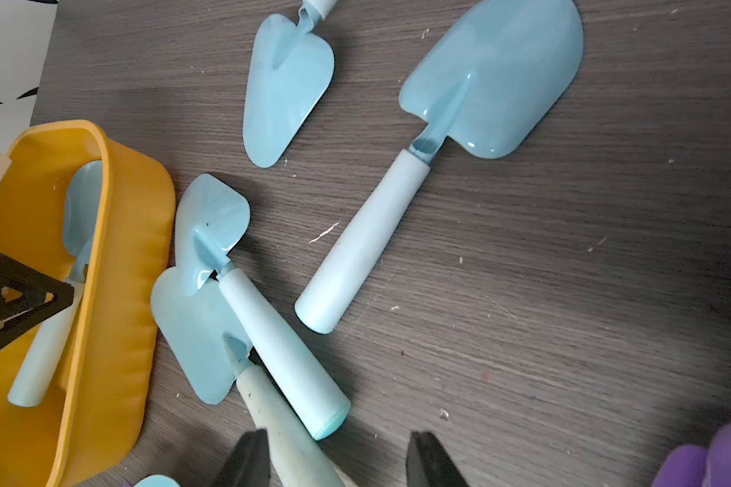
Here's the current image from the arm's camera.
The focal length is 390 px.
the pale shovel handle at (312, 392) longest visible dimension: 10 cm
